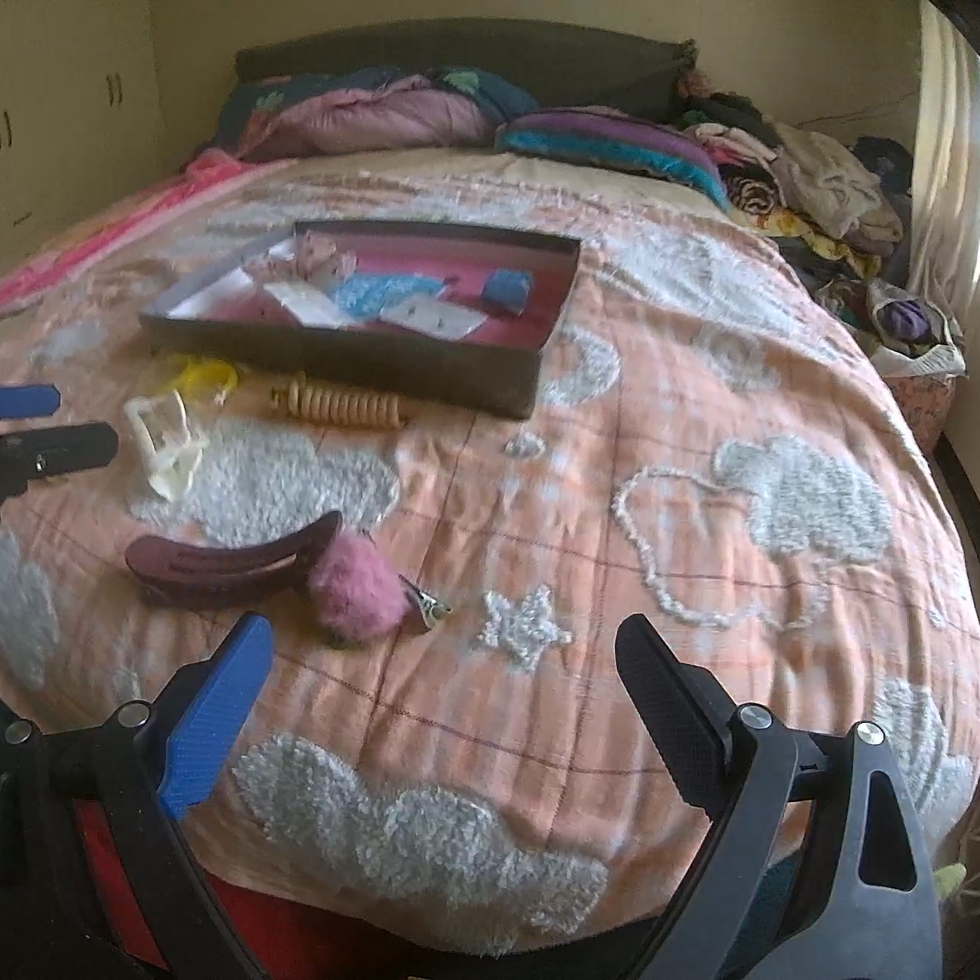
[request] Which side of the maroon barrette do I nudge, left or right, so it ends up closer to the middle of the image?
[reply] left
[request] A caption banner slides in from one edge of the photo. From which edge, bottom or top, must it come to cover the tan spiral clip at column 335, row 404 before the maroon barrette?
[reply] top
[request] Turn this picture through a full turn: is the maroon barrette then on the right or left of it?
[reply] left
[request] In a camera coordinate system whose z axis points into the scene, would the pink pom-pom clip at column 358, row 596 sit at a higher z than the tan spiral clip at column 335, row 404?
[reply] no
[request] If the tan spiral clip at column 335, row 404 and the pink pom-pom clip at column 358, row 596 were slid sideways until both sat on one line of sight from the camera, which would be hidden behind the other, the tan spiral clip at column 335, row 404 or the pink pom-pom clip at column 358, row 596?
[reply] the tan spiral clip
